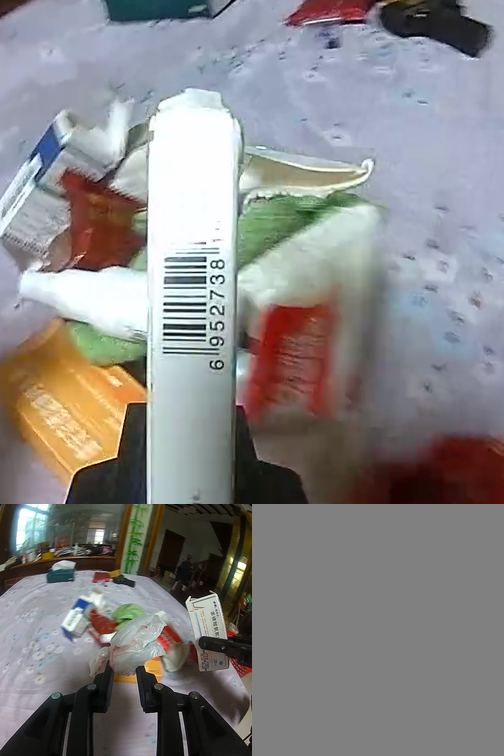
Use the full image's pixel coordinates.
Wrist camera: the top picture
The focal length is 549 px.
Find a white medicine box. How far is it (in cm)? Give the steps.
Pixel: (194, 340)
Opposite edges: (146, 401), (234, 402)
Apparent span = sqrt((234 - 146)^2 + (402 - 401)^2) = 88 px
Physical span: about 1.3 cm
Distance = focal length * physical span / apparent span = 549 * 1.3 / 88 = 8.1 cm
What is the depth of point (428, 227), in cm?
27.7
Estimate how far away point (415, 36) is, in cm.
44.9
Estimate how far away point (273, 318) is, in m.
0.209
